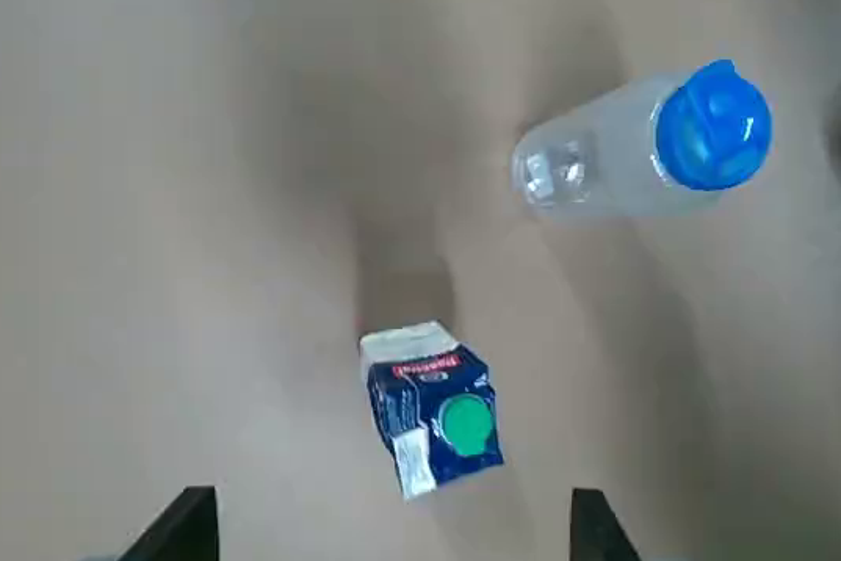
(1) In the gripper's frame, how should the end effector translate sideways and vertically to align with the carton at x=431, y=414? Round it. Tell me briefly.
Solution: Go 1 cm right and 4 cm down.
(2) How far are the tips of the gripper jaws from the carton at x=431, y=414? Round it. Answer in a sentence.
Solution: The gap between the jaw tips and the carton at x=431, y=414 is about 21 cm.
